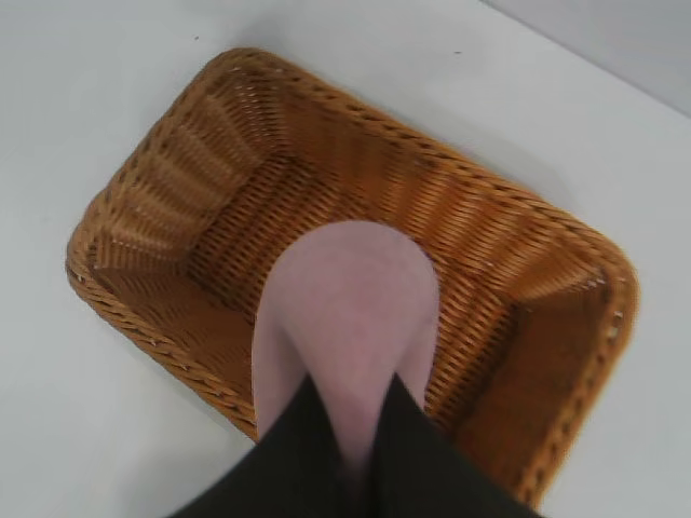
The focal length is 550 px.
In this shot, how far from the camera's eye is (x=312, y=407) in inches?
3.62

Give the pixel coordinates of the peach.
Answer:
(346, 313)

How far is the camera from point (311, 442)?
0.082m

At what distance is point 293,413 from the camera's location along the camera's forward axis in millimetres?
90

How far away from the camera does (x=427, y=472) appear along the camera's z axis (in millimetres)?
75
